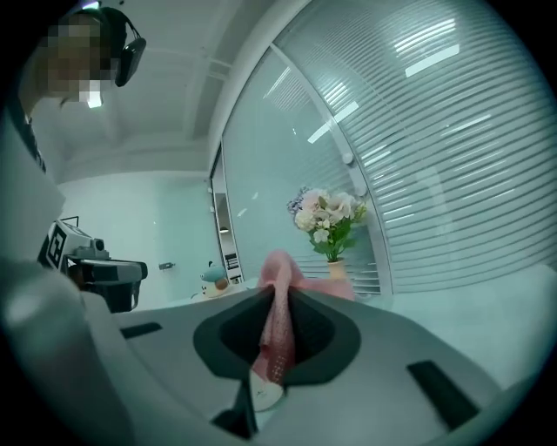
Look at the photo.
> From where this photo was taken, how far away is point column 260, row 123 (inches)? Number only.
27.2
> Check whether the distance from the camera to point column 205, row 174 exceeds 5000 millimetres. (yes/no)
no
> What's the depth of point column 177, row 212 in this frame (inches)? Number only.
66.6
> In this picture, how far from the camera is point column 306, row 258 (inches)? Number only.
21.0
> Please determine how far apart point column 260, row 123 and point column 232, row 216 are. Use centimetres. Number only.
80.9
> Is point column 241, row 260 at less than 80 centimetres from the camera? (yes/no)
no
